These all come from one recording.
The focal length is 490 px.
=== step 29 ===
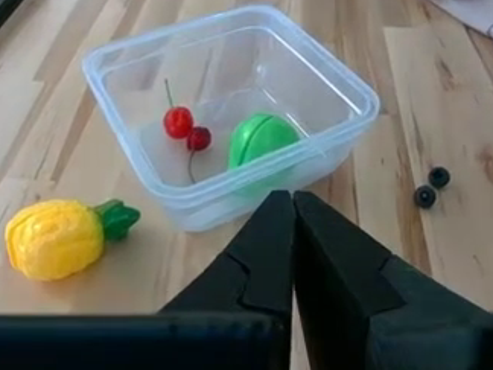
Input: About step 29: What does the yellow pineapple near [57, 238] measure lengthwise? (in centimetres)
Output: 7.2
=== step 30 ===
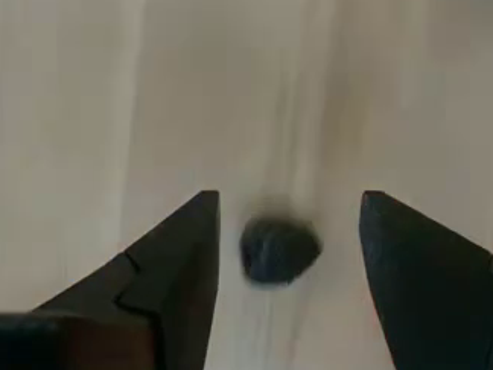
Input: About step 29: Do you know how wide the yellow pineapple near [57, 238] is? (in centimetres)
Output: 4.5
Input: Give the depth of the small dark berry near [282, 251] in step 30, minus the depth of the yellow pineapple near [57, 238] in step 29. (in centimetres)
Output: -12.3
